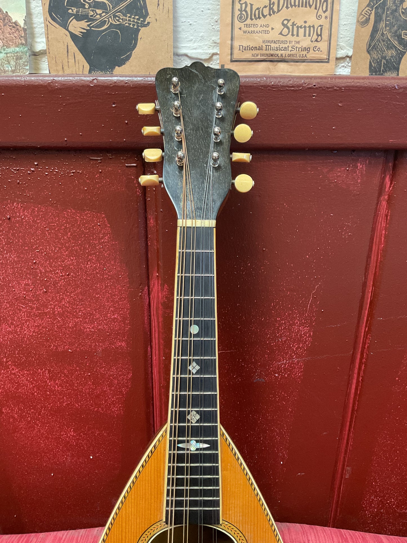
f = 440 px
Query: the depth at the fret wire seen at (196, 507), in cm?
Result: 32.8
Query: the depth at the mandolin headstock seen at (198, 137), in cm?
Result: 31.7
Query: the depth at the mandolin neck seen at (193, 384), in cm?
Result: 33.0
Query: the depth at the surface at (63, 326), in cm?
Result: 40.3
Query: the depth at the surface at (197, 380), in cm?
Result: 32.9
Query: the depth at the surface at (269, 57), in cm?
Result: 35.8
